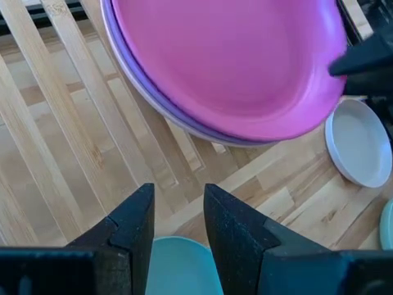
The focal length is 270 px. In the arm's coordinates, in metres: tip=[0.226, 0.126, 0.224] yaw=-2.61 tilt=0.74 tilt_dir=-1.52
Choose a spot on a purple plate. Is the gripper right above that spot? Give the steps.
Purple plate: pixel (169, 107)
Where the gripper would land: (133, 208)
Error right in the picture ~ 0.010 m
Error up in the picture ~ 0.059 m
Picture right, in the arm's axes = (cos(yaw), sin(yaw)) = (cos(-2.61), sin(-2.61)) = (-0.862, -0.507)
Picture up, in the arm's axes = (-sin(yaw), cos(yaw)) = (0.507, -0.862)
Move = error right * picture right + error up * picture up = 0.010 * (-0.862, -0.507) + 0.059 * (0.507, -0.862) = (0.021, -0.056) m
Target = tip + move = (0.226, 0.126) + (0.021, -0.056) = (0.247, 0.070) m
Distance to move = sqrt(0.021**2 + (-0.056)**2) = 0.060 m
Lined up (within 0.02 m)? 0.060 >= 0.02, so no
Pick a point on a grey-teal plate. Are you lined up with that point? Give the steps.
Grey-teal plate: pixel (182, 266)
Where the gripper would land: (133, 208)
Error right in the picture ~ 0.122 m
Error up in the picture ~ -0.061 m
Picture right, in the arm's axes = (cos(yaw), sin(yaw)) = (cos(-2.61), sin(-2.61)) = (-0.862, -0.507)
Picture up, in the arm's axes = (-sin(yaw), cos(yaw)) = (0.507, -0.862)
Move = error right * picture right + error up * picture up = 0.122 * (-0.862, -0.507) + (-0.061) * (0.507, -0.862) = (-0.136, -0.009) m
Target = tip + move = (0.226, 0.126) + (-0.136, -0.009) = (0.090, 0.117) m
Distance to move = sqrt((-0.136)**2 + (-0.009)**2) = 0.136 m
Lined up (within 0.02 m)? 0.136 >= 0.02, so no
